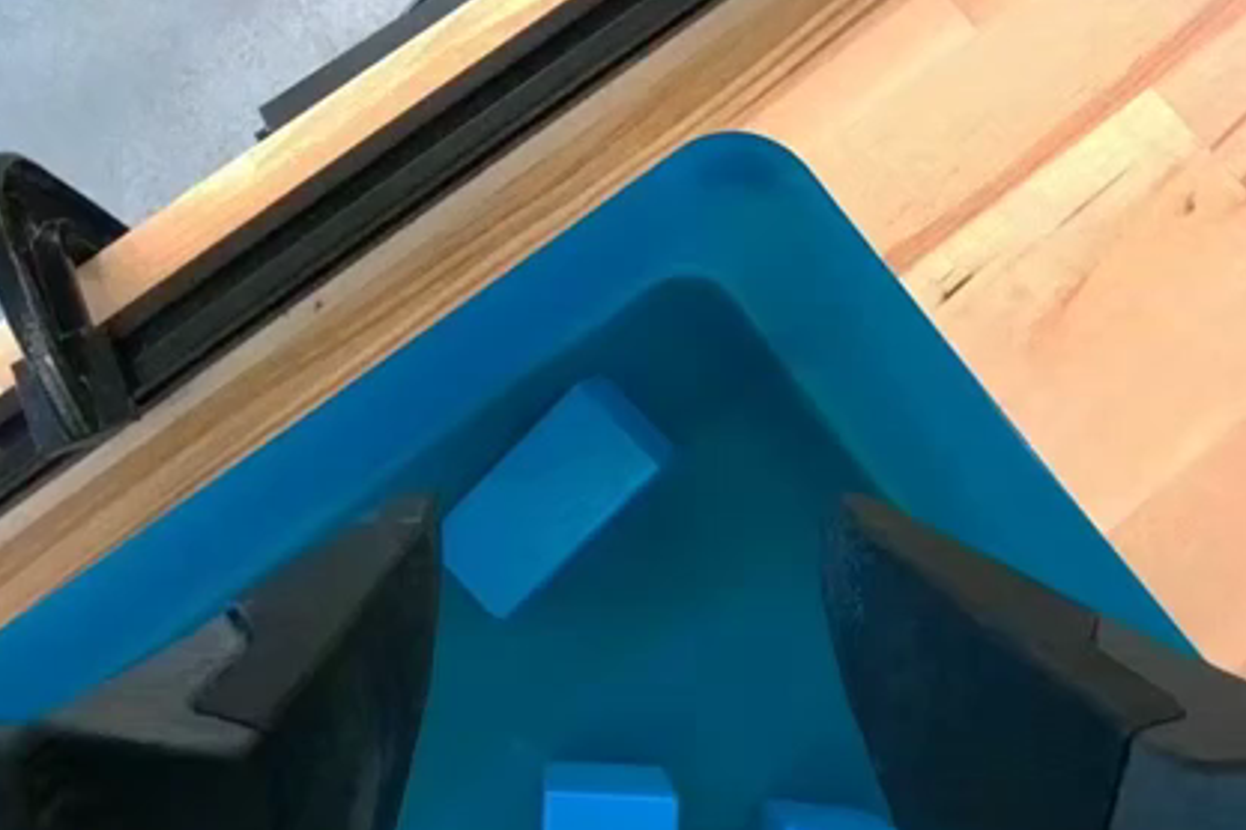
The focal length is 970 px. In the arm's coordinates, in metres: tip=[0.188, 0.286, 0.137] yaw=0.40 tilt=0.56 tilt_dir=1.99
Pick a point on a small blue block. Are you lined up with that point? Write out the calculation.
Small blue block: pixel (584, 464)
Where the gripper would land: (607, 564)
Offset right in the image ≈ -0.006 m
Offset up in the image ≈ 0.024 m
Image right, in the arm's axes = (cos(yaw), sin(yaw)) = (cos(0.40), sin(0.40)) = (0.921, 0.389)
Image up, in the arm's axes = (-sin(yaw), cos(yaw)) = (-0.389, 0.921)
Move = offset right × image right + offset up × image up = -0.006 × (0.921, 0.389) + 0.024 × (-0.389, 0.921) = (-0.015, 0.020) m
Goal = tip + move = (0.188, 0.286) + (-0.015, 0.020) = (0.173, 0.306) m
Distance to move = √((-0.015)² + 0.020²) = 0.025 m
Lined up (within 0.02 m)? 0.025 ≥ 0.02, so no
